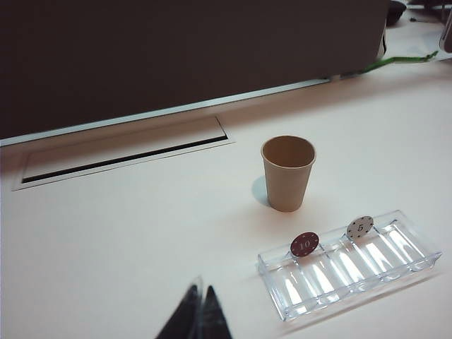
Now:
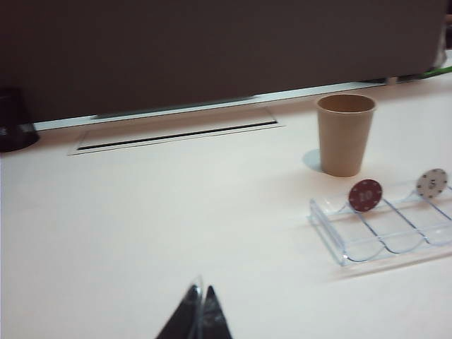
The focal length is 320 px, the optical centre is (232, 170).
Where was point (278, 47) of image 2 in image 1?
[225, 55]
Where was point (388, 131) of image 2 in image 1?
[328, 149]
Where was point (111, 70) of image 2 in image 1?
[47, 88]
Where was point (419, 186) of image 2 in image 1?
[349, 231]
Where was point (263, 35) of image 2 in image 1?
[208, 44]
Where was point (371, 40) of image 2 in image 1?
[316, 43]
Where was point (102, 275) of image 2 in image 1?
out of view
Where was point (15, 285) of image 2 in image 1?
out of view
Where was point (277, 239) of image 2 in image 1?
[230, 294]
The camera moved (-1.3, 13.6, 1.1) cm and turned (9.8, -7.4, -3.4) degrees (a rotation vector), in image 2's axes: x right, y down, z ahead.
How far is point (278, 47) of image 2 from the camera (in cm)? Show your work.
In image 1: (225, 55)
Lens distortion: small
With the camera's turn undone = (225, 55) rotated by (-9.8, 7.4, 3.4) degrees = (271, 114)
Disparity in y = 114 − 47 = 67 px
Pixels from centre = 114 − 170 = -56 px
Depth = (focal length × move down − pixels from centre × move ahead) ÷ disparity = (320 × 13.6 − (-56) × 1.1) ÷ 67 = (4352 − (-61.6)) ÷ 67 = 4413.6 ÷ 67 = 65.9 cm
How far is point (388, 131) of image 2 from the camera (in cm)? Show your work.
In image 1: (328, 149)
Lens distortion: small
With the camera's turn undone = (328, 149) rotated by (-9.8, 7.4, 3.4) degrees = (375, 212)
Disparity in y = 212 − 131 = 81 px
Pixels from centre = 212 − 170 = 42 px
Depth = (focal length × move down − pixels from centre × move ahead) ÷ disparity = (320 × 13.6 − 42 × 1.1) ÷ 81 = (4352 − 46.2) ÷ 81 = 4305.8 ÷ 81 = 53.2 cm
